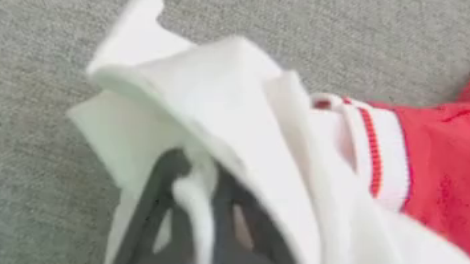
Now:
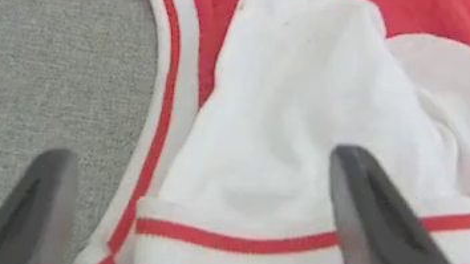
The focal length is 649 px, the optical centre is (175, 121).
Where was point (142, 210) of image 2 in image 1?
moved
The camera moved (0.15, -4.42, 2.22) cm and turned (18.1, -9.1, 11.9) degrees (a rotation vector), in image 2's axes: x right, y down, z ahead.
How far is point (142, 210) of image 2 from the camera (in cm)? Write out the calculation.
Same point in image 1: it moved, so can't triangulate
Estimated depth: about 16.2 cm
